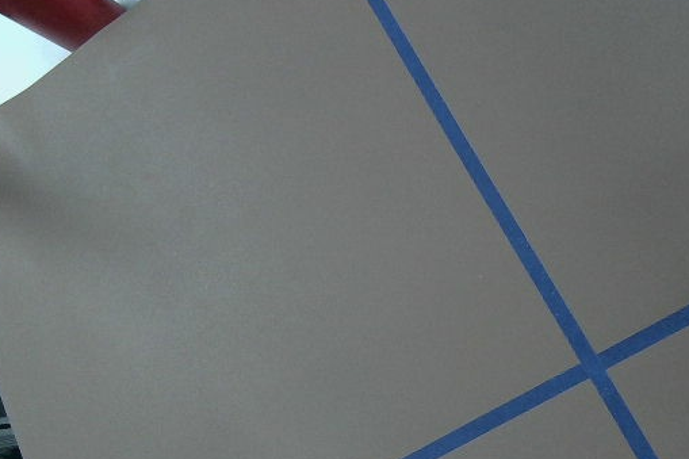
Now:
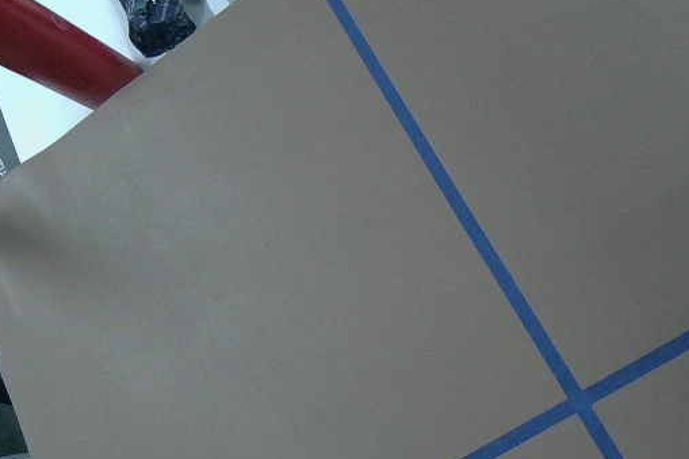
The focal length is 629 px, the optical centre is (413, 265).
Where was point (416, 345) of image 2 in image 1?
[419, 305]
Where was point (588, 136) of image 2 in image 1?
[609, 83]
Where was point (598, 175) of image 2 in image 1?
[619, 126]
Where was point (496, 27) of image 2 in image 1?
out of view
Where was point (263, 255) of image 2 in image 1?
[256, 207]
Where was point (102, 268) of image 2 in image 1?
[83, 220]
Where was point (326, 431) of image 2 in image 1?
[323, 394]
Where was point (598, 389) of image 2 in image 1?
[613, 353]
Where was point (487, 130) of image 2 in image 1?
[501, 76]
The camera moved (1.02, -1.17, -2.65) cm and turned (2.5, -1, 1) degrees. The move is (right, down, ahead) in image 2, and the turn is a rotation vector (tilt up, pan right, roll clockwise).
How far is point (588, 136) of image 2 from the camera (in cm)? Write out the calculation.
Same point in image 1: (609, 83)
Lens distortion: small
With the camera's turn undone = (609, 83) rotated by (-2.5, 1, -1) degrees = (616, 108)
Shift in x = 616 − 588 = 28 px
Pixels from centre = 616 − 413 = 203 px
Depth = (focal length × move right − pixels from centre × move ahead) / shift = (629 × 1.02 − 203 × (-2.65)) / 28 = (641.58 − (-537.95)) / 28 = 1179.53 / 28 = 42.1 cm
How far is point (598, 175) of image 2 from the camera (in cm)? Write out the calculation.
Same point in image 1: (619, 126)
Lens distortion: small
With the camera's turn undone = (619, 126) rotated by (-2.5, 1, -1) degrees = (627, 150)
Shift in x = 627 − 598 = 29 px
Pixels from centre = 627 − 413 = 214 px
Depth = (focal length × move right − pixels from centre × move ahead) / shift = (629 × 1.02 − 214 × (-2.65)) / 29 = (641.58 − (-567.1)) / 29 = 1208.68 / 29 = 41.7 cm
